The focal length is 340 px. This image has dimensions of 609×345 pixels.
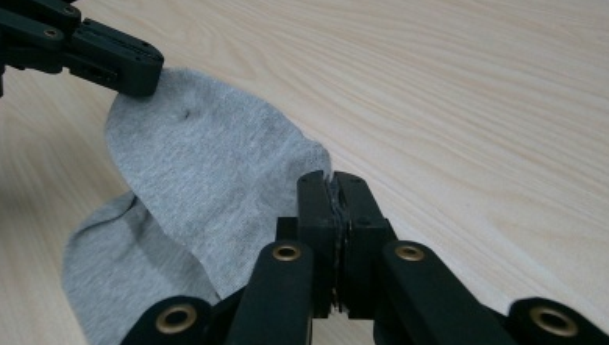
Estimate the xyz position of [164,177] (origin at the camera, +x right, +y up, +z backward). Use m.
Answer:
(-0.072, -0.002, -0.174)

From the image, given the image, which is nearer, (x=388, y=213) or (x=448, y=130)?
(x=388, y=213)

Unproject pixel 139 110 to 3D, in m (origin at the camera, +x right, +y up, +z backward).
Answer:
(-0.090, 0.034, -0.183)

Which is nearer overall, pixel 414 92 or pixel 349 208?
pixel 349 208

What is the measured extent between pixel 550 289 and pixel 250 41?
0.282 meters

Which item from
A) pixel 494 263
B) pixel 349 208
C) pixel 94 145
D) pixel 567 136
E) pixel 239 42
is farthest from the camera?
pixel 239 42

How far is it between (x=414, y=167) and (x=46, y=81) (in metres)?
0.338

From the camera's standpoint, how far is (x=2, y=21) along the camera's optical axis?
5.58 inches

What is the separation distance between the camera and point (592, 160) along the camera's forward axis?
199 millimetres

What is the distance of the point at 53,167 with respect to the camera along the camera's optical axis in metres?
0.249

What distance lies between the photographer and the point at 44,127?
10.89 inches

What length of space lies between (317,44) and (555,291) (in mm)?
238

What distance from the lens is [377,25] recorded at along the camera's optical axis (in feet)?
0.979

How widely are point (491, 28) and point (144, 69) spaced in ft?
0.868

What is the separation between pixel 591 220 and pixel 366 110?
143 millimetres

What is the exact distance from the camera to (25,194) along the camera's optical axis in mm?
237

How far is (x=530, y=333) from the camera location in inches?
2.08

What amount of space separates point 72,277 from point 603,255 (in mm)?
286

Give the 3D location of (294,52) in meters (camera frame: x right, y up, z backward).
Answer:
(-0.009, 0.103, -0.291)

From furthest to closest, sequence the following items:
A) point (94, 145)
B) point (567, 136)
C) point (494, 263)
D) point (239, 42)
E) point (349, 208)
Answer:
point (239, 42), point (94, 145), point (567, 136), point (494, 263), point (349, 208)

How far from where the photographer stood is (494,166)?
20.5 cm

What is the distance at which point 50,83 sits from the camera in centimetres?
31.1

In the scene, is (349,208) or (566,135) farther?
(566,135)
